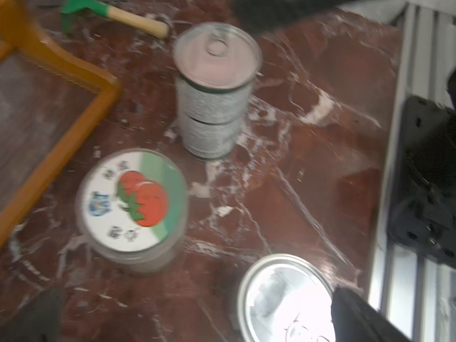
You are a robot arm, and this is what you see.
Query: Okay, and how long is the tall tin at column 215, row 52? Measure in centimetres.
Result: 13.2 cm
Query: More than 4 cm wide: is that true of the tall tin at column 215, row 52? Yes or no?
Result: yes
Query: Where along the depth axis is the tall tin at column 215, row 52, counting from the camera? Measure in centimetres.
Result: 24.8 cm
